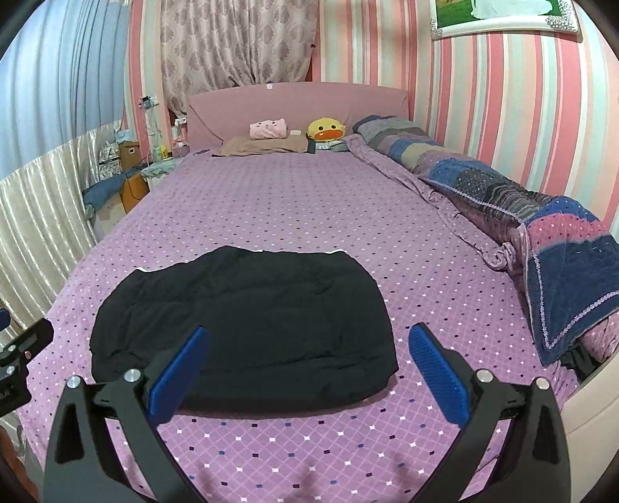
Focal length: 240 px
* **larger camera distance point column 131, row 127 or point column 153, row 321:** point column 131, row 127
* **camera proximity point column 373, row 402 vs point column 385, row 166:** point column 373, row 402
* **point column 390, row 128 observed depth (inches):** 61
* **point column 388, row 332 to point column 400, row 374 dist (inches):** 3
